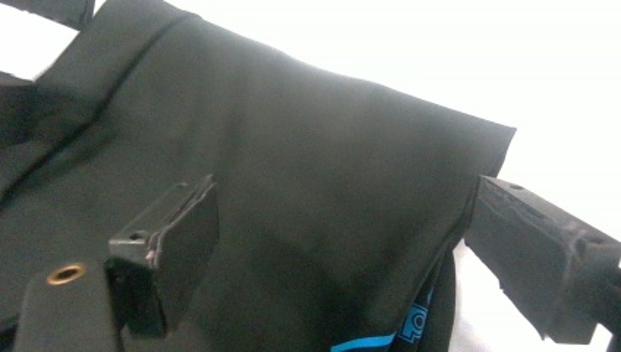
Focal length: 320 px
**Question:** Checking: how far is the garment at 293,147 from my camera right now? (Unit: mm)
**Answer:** 135 millimeters

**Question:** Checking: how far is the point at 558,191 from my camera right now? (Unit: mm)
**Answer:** 128 millimeters

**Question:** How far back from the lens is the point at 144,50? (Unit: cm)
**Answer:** 17.8 centimeters

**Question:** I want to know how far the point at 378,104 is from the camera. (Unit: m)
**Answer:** 0.138 meters

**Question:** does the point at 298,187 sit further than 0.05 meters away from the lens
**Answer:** yep

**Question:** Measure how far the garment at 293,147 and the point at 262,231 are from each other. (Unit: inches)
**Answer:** 1.6 inches

